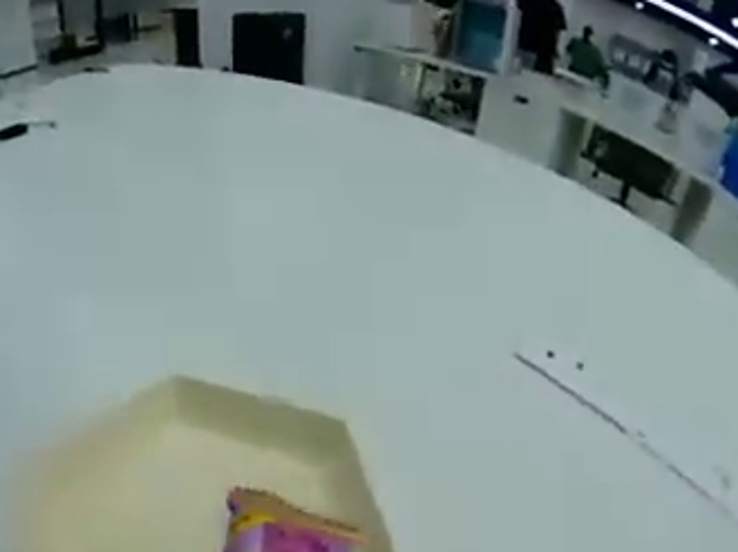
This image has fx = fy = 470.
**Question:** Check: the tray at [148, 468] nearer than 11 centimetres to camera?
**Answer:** no

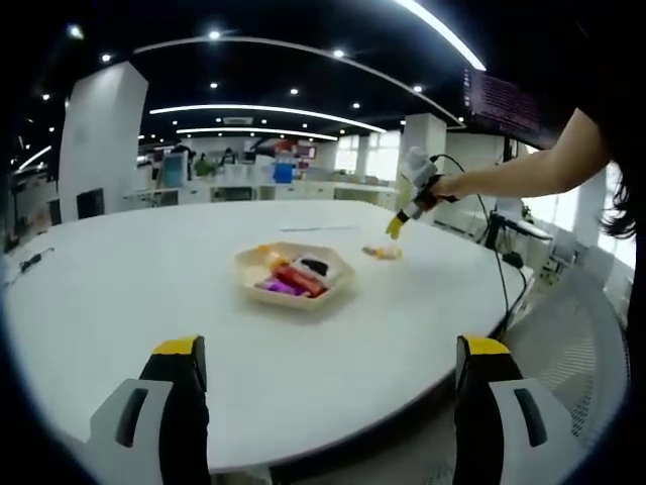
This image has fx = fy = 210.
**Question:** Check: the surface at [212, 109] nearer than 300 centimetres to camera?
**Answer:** no

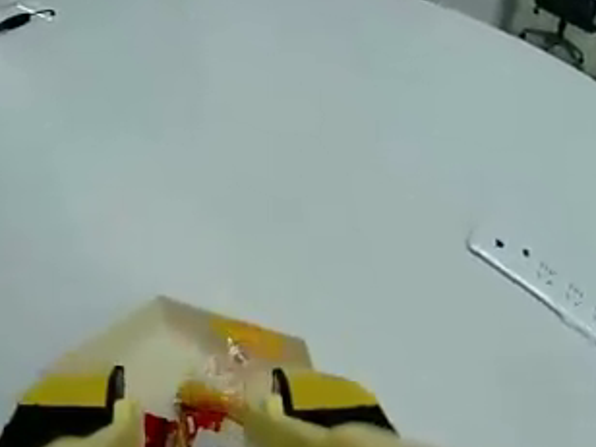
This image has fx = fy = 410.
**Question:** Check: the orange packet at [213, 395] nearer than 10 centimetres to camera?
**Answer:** no

